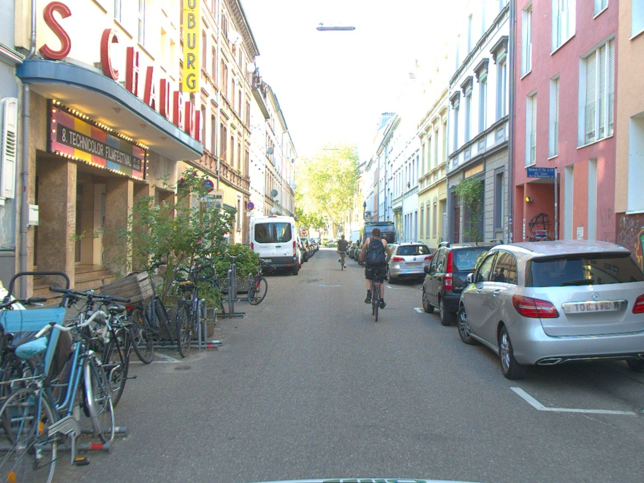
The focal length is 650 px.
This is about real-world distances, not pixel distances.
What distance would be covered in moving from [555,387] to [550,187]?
1381 cm

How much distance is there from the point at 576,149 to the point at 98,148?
38.5 feet

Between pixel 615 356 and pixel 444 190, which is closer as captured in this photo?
pixel 615 356

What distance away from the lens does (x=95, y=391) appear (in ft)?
15.3

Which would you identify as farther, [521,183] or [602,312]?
[521,183]

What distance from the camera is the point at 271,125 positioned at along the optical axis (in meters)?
65.0

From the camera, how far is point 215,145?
109 ft

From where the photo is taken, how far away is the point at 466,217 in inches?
1135

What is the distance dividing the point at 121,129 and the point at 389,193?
48.5 meters

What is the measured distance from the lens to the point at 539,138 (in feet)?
61.4

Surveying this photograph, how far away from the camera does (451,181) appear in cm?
3225

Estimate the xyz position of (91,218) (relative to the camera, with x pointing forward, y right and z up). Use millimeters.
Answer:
(20761, -7267, 695)

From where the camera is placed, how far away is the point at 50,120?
520 inches

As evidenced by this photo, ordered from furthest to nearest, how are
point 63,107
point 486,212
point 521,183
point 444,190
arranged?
point 444,190, point 486,212, point 521,183, point 63,107

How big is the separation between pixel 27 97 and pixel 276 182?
196ft

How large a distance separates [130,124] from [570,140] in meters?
11.1

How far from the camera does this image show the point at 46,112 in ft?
43.4

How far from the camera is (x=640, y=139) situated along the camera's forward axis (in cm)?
1260

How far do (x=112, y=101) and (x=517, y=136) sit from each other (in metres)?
13.0

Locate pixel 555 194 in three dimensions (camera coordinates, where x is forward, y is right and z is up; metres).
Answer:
(19.82, 7.18, 1.38)

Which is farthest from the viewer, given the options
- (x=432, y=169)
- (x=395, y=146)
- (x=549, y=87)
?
(x=395, y=146)

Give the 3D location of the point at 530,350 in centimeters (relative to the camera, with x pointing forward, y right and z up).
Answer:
(719, 233, -116)

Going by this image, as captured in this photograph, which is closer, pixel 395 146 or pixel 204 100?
pixel 204 100
